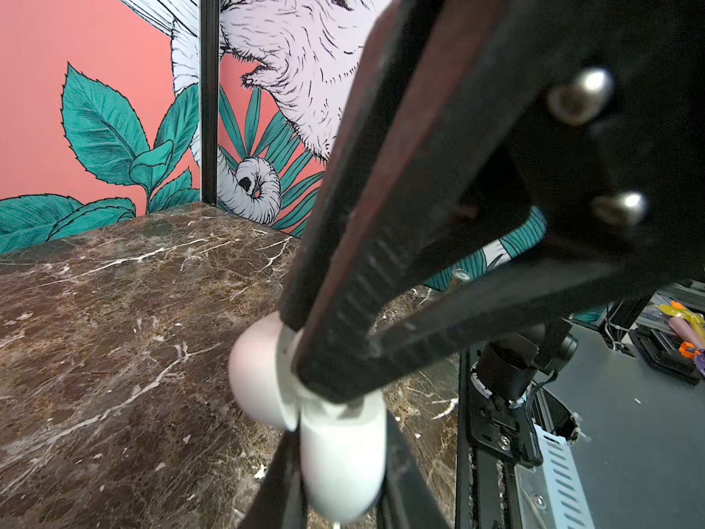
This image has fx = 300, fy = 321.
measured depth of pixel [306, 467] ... 0.065 m.
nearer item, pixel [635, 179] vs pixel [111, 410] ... Pixel [635, 179].
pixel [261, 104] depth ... 0.743 m.
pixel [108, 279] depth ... 0.451 m.
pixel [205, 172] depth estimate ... 0.842 m.
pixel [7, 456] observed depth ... 0.243 m.
